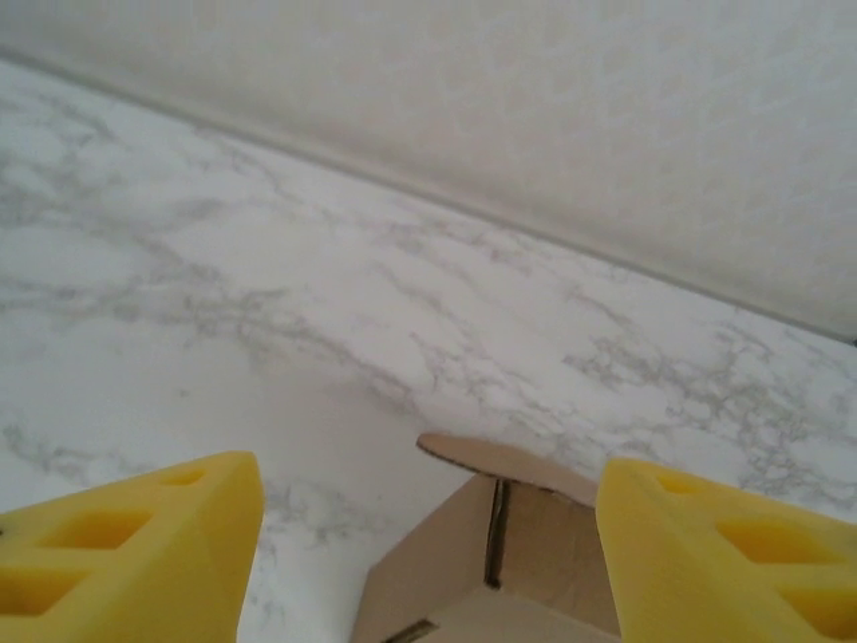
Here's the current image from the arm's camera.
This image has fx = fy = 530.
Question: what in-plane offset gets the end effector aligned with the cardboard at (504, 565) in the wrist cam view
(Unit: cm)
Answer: 2.5 right, 8.8 down

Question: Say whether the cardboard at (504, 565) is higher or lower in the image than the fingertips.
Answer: lower

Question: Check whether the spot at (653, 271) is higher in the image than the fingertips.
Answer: yes

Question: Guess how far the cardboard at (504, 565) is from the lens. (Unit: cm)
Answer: 17.8

